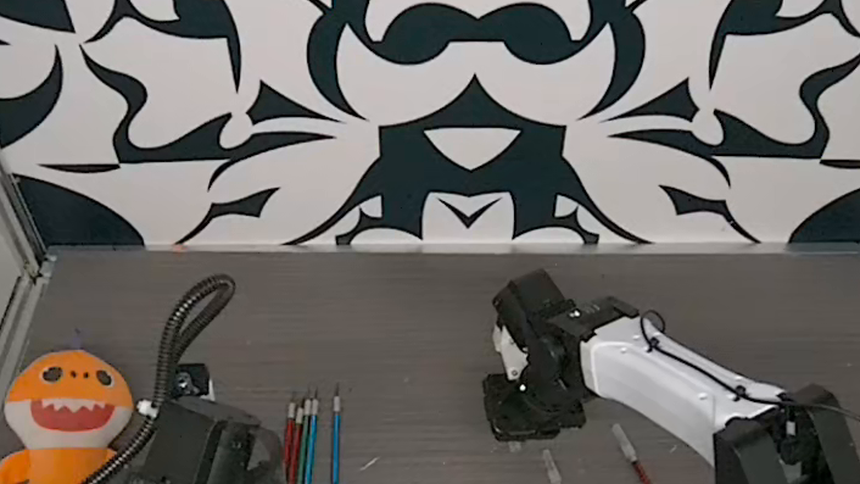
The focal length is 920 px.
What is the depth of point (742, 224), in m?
1.254
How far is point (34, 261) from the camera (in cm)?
126.0
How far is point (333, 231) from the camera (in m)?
1.244
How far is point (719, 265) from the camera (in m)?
1.250
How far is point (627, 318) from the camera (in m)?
0.784
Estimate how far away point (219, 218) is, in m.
1.224
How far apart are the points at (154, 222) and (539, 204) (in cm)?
51.7
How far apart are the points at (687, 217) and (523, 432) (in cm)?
45.3
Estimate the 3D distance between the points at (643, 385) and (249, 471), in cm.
31.5
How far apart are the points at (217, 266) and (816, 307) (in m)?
0.791
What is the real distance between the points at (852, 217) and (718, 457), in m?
0.753
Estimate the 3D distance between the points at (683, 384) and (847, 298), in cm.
65.3
